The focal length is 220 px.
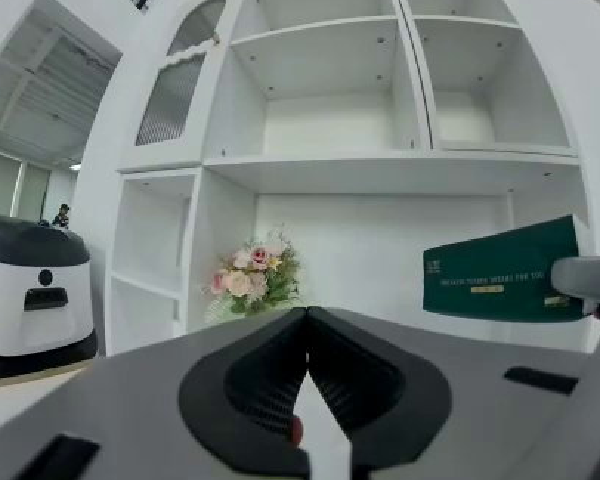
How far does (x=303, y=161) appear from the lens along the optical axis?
0.344m

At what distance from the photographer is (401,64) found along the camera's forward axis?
0.332m

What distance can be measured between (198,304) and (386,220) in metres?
0.455

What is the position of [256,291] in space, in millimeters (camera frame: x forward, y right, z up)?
(393, -77, -92)

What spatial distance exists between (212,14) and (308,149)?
50.3 cm

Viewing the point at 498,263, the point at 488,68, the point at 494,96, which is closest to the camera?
the point at 498,263

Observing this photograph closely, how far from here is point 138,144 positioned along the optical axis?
17.32 inches

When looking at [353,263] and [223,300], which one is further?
[353,263]

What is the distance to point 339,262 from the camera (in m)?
0.558

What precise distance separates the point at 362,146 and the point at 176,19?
2.429 feet

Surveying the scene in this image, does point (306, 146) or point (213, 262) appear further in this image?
point (306, 146)

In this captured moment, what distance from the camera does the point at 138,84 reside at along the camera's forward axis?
87.0 centimetres

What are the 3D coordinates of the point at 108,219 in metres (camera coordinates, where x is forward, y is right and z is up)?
(0.843, -0.875, 0.064)

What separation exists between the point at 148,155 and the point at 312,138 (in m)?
0.422

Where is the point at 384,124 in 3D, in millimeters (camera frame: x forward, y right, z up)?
(523, 230, 305)

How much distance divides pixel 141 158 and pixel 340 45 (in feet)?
1.737

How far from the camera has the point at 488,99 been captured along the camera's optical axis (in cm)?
42.5

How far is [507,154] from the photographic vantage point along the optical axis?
0.243 m

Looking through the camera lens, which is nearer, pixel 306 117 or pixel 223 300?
pixel 223 300

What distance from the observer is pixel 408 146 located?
14.30 inches

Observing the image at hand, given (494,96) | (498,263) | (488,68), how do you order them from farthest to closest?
(494,96) > (488,68) > (498,263)

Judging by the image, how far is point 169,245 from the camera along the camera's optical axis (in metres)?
0.643

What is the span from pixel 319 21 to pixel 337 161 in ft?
2.096
